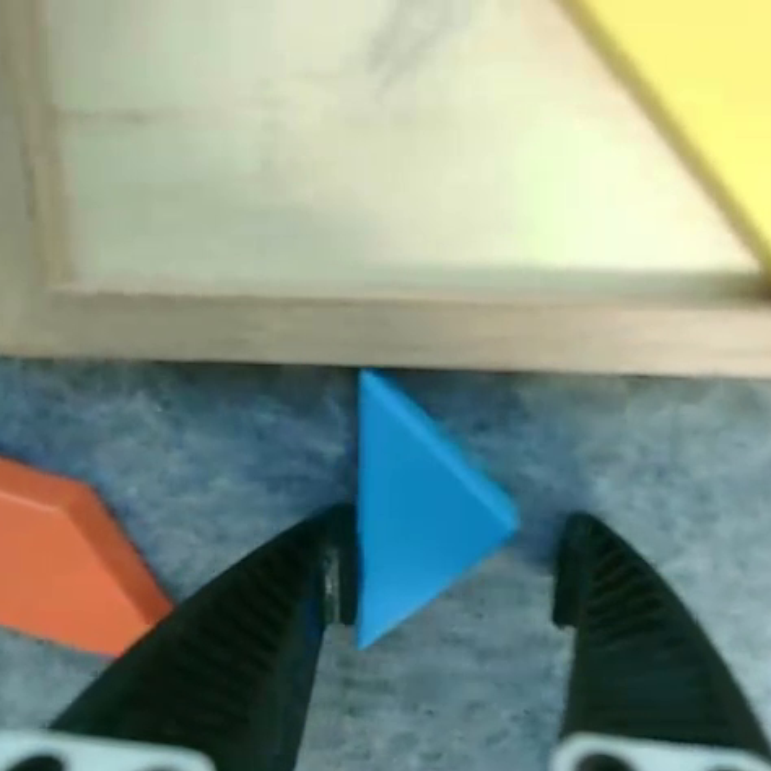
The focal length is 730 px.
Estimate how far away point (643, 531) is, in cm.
11.3
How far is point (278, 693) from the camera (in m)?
0.087
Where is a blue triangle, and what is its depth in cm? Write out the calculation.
Position in the image: (436, 516)
Edges: (358, 509), (514, 510)
Apparent size = √((514 − 358)² + (510 − 509)²) = 156 px
Actual size ≈ 2.2 cm
Depth = focal length × actual size ÷ apparent size = 730 × 2.2 ÷ 156 = 10.3 cm
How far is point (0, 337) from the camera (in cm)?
9.7
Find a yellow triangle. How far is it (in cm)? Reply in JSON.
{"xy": [762, 88], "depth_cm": 8.0}
